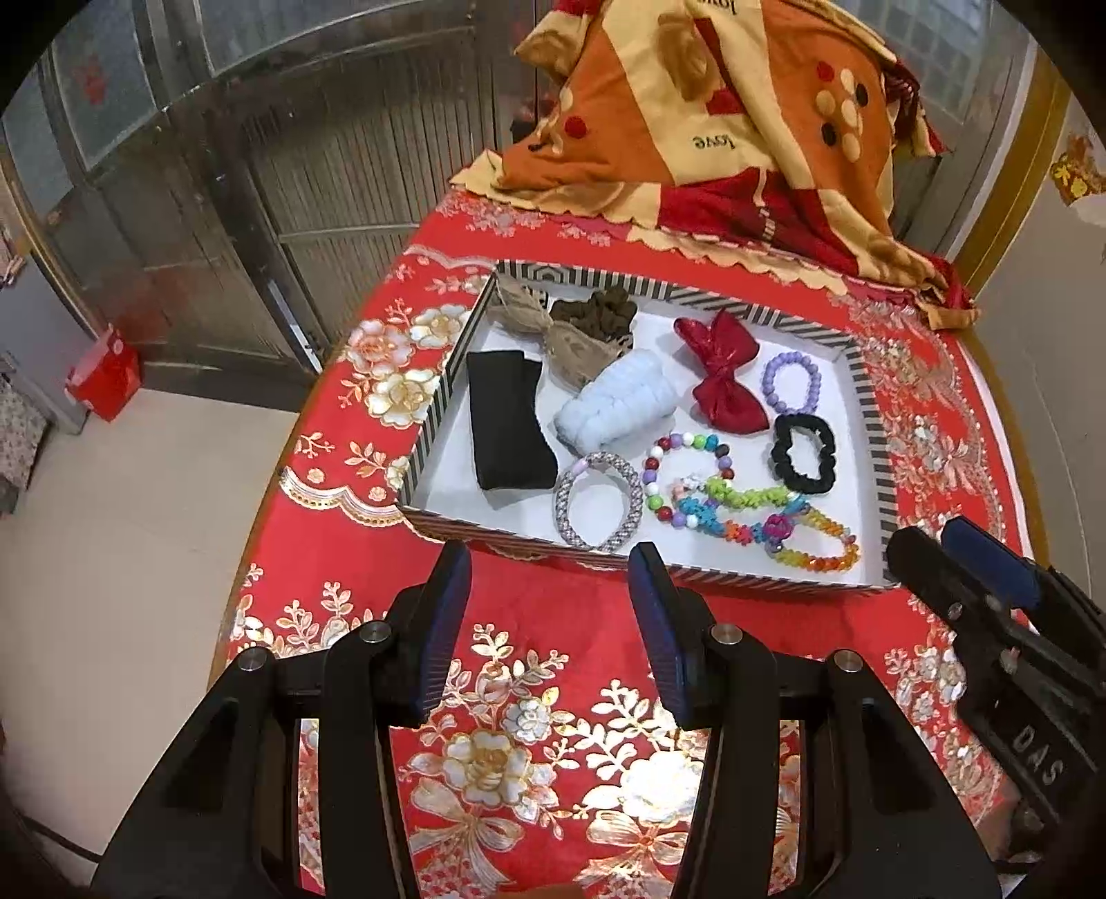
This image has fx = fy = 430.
Question: If I nudge the black scrunchie at (785, 450) closer to the black headband, which way does it travel in the photo, right or left?
Answer: left

Question: Hauling the black headband over to the red bow, which side of the black headband is the leading side, right or left?
Answer: right

Question: Sweeping your eyes across from the right edge, would the red bow be seen after or before the midpoint?
Answer: before

Question: If the black scrunchie at (785, 450) were pushed sideways toward the image's nearest edge, would it go left or right?
Answer: right

